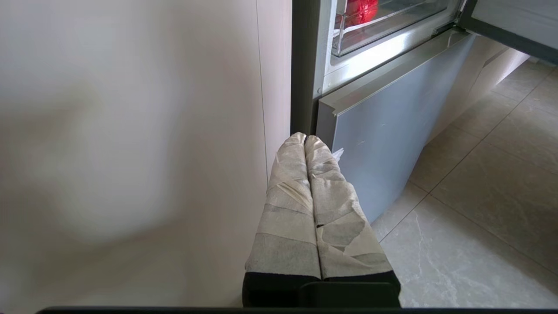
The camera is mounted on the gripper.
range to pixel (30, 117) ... 0.279 m
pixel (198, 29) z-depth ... 0.343 m
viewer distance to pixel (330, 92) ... 0.578 m
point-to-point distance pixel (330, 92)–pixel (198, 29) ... 0.311 m
